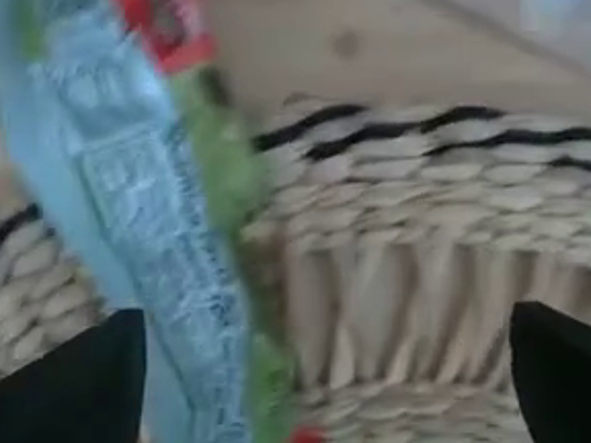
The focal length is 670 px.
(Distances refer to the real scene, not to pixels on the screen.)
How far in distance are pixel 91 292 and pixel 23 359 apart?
20 mm

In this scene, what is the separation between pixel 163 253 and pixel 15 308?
39 mm

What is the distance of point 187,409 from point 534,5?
10.8cm

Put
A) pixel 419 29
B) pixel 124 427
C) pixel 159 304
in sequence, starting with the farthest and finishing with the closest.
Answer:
1. pixel 419 29
2. pixel 159 304
3. pixel 124 427

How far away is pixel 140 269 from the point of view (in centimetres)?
11.5

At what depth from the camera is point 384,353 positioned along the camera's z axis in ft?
0.482

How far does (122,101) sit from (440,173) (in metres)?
0.067

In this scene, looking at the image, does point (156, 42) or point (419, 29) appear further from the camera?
point (419, 29)

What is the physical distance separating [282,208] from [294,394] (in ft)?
0.136

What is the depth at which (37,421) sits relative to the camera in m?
0.067

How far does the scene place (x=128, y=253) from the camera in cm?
11.4

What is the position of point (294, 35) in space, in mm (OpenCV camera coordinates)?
(0, -37, 134)

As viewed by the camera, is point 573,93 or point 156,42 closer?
point 156,42

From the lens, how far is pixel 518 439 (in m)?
0.158

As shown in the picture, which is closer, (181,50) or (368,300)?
(181,50)

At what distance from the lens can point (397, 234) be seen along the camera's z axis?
140 millimetres

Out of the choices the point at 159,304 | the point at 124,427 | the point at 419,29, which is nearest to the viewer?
the point at 124,427

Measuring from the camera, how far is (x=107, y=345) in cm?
8.9

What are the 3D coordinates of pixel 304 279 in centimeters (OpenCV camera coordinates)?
(0.2, 1.2, 13.9)

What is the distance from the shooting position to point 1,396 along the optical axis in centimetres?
7.3

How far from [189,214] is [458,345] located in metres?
0.071

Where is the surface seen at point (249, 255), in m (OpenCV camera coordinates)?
(-0.009, 0.007, 0.133)

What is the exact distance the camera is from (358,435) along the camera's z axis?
0.494 feet
